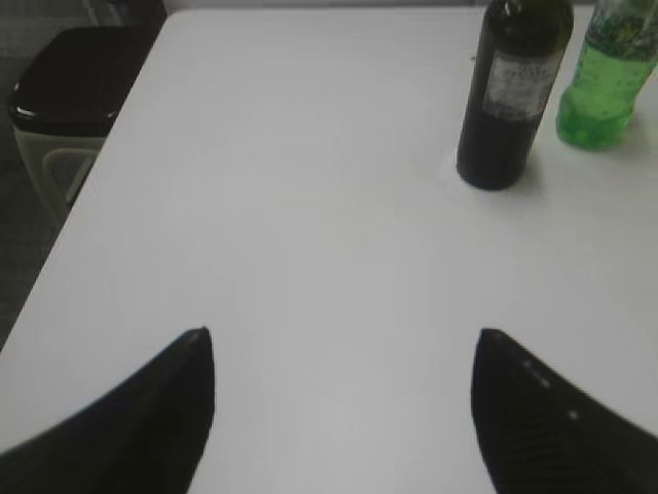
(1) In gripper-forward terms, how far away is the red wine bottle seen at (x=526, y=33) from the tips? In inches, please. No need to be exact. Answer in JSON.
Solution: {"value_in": 10}
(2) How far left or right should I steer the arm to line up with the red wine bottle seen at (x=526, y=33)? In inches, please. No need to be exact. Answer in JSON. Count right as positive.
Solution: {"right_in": 5}
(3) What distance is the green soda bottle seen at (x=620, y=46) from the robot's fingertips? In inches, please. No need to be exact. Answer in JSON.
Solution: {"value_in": 15}
